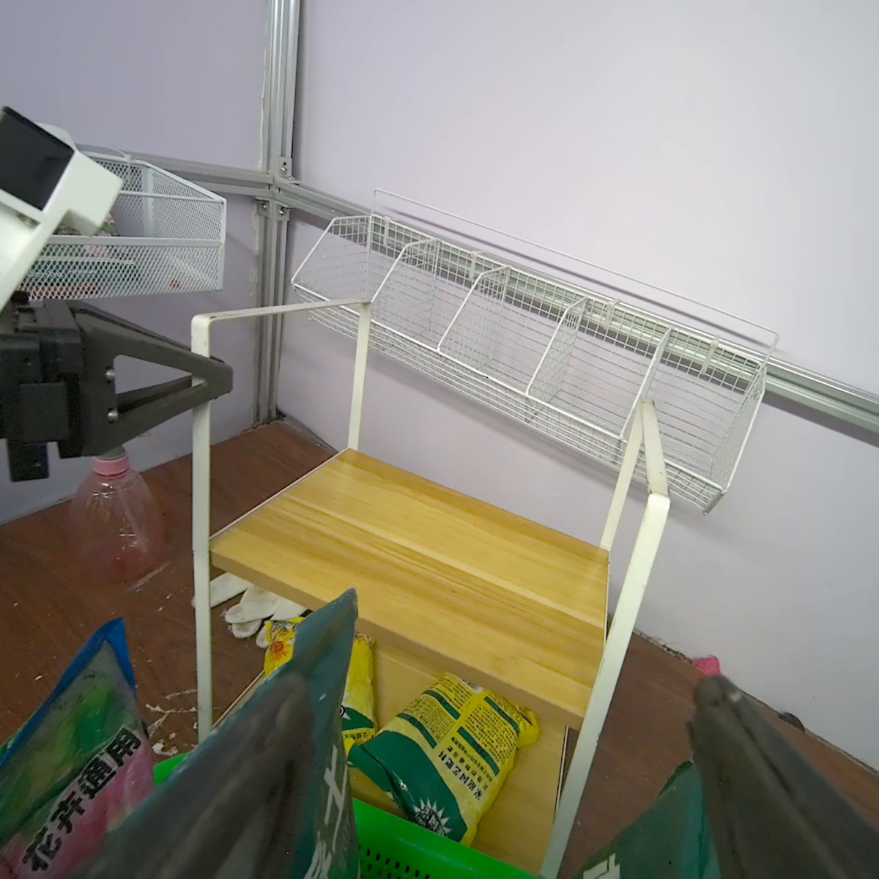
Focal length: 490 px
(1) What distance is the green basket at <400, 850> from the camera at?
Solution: 32 centimetres
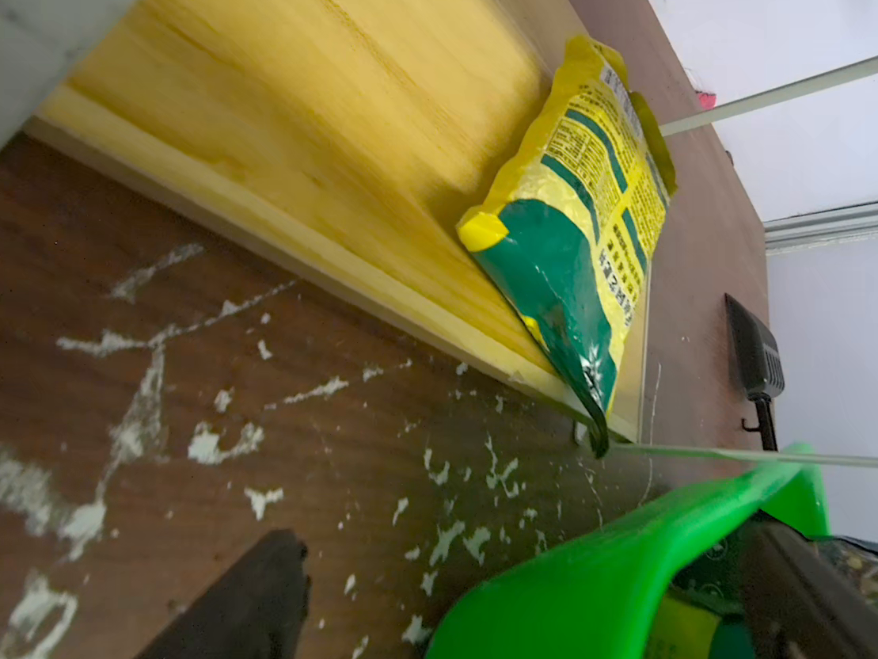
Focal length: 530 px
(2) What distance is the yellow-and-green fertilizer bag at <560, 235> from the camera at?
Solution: 20 centimetres
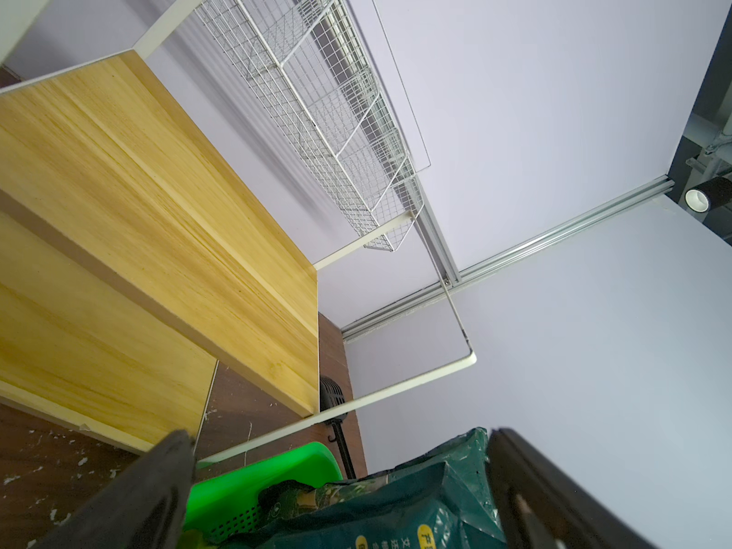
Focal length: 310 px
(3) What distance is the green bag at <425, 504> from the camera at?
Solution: 21 centimetres
